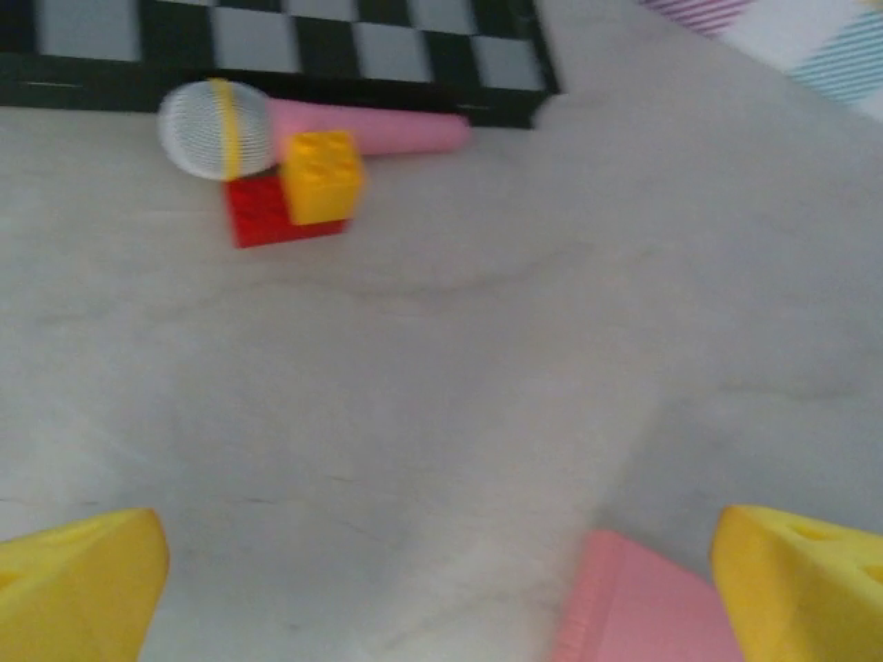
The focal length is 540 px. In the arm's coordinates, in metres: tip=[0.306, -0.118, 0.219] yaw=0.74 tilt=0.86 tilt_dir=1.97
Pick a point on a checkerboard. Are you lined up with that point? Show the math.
Checkerboard: pixel (473, 58)
Going straight down, the gripper lands at: (290, 530)
Offset right in the image: about 0.086 m
Offset up in the image: about 0.283 m
Image right, in the arm's axes = (cos(yaw), sin(yaw)) = (cos(0.74), sin(0.74)) = (0.738, 0.674)
Image up, in the arm's axes = (-sin(yaw), cos(yaw)) = (-0.674, 0.738)
Move = offset right * image right + offset up * image up = 0.086 * (0.738, 0.674) + 0.283 * (-0.674, 0.738) = (-0.127, 0.267) m
New position = tip + move = (0.306, -0.118) + (-0.127, 0.267) = (0.179, 0.149) m
Length of the move = sqrt((-0.127)^2 + 0.267^2) = 0.296 m
Lined up (within 0.02 m)? 0.296 >= 0.02, so no
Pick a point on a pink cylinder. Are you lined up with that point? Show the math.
Pink cylinder: pixel (384, 131)
Going straight down, the gripper lands at: (290, 530)
Offset right in the image: about 0.034 m
Offset up in the image: about 0.227 m
Image right, in the arm's axes = (cos(yaw), sin(yaw)) = (cos(0.74), sin(0.74)) = (0.738, 0.674)
Image up, in the arm's axes = (-sin(yaw), cos(yaw)) = (-0.674, 0.738)
Move = offset right * image right + offset up * image up = 0.034 * (0.738, 0.674) + 0.227 * (-0.674, 0.738) = (-0.128, 0.190) m
New position = tip + move = (0.306, -0.118) + (-0.128, 0.190) = (0.178, 0.072) m
Length of the move = sqrt((-0.128)^2 + 0.190^2) = 0.229 m
Lined up (within 0.02 m)? 0.229 >= 0.02, so no
